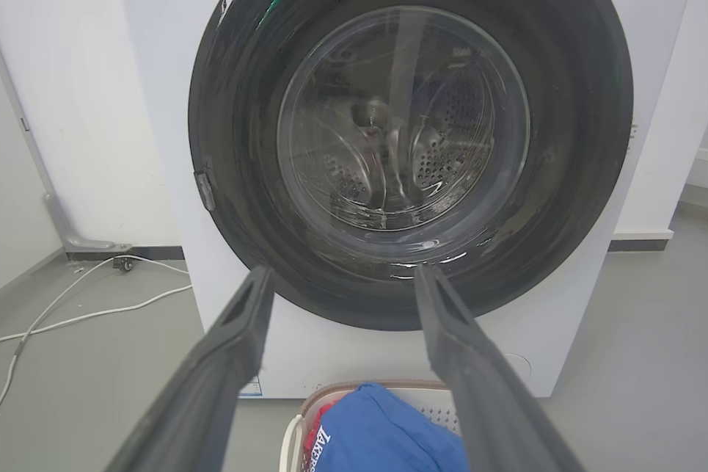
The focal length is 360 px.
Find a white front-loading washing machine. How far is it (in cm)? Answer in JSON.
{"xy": [397, 134], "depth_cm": 47.5}
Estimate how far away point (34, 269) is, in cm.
105.5
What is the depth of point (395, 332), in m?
0.581
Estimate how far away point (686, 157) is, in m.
1.019
